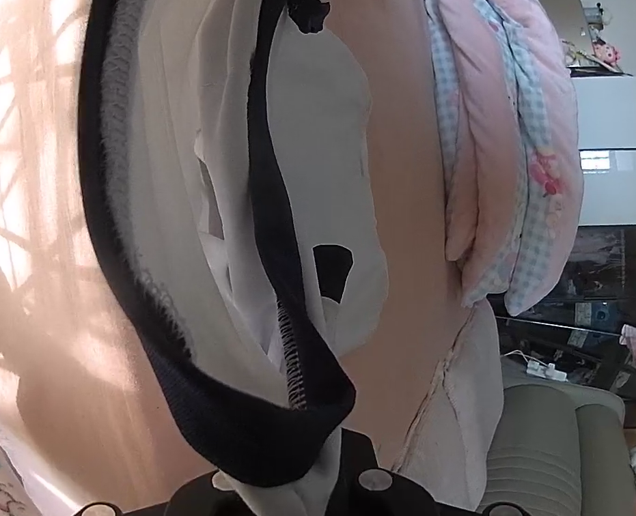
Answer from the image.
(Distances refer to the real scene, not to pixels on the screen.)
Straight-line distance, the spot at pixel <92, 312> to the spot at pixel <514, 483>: 113 cm.
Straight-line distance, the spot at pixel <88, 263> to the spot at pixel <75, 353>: 7 cm.
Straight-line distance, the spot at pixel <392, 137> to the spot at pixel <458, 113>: 40 cm.
